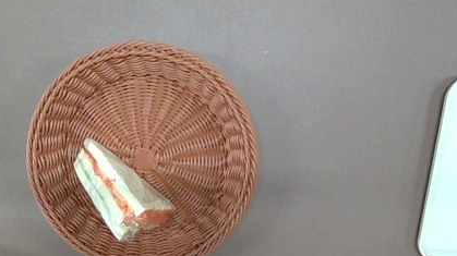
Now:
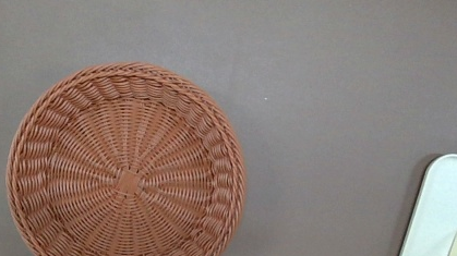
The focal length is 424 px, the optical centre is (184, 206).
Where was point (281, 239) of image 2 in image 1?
[303, 190]
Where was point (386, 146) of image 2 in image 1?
[399, 78]
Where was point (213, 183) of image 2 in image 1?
[226, 146]
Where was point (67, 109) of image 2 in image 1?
[72, 99]
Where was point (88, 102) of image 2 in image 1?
[92, 89]
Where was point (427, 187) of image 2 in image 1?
[448, 113]
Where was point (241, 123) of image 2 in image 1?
[245, 81]
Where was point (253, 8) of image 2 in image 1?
out of view
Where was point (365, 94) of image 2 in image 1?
[369, 27]
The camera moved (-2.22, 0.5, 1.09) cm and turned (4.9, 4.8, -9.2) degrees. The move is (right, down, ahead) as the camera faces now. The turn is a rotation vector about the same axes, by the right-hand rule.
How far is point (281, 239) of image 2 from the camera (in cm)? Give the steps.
Same point in image 1: (303, 190)
Lens distortion: small
Corrected for the turn = (303, 190) rotated by (-4.9, -4.8, 9.2) degrees = (264, 242)
Parallax in x = 264 - 281 = -17 px
Pixels from centre = 264 - 184 = 80 px
Depth = (focal length · move right - pixels from centre · move ahead) / parallax = (424 · (-2.22) - 80 · 1.09) / (-17) = (-941.28 - 87.2) / (-17) = -1028.48 / (-17) = 60.5 cm
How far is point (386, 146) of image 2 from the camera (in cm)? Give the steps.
Same point in image 1: (399, 78)
Lens distortion: small
Corrected for the turn = (399, 78) rotated by (-4.9, -4.8, 9.2) degrees = (366, 152)
Parallax in x = 366 - 386 = -20 px
Pixels from centre = 366 - 184 = 182 px
Depth = (focal length · move right - pixels from centre · move ahead) / parallax = (424 · (-2.22) - 182 · 1.09) / (-20) = (-941.28 - 198.38) / (-20) = -1139.66 / (-20) = 57.0 cm
